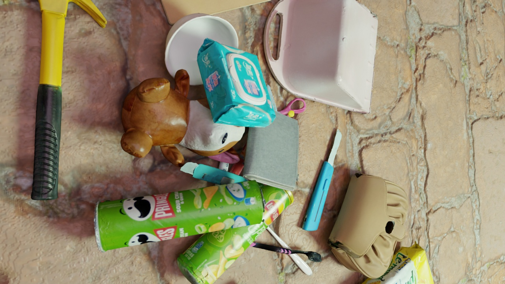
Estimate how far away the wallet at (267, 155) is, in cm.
61.6
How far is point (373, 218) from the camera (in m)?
0.70
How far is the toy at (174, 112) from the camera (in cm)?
54.5
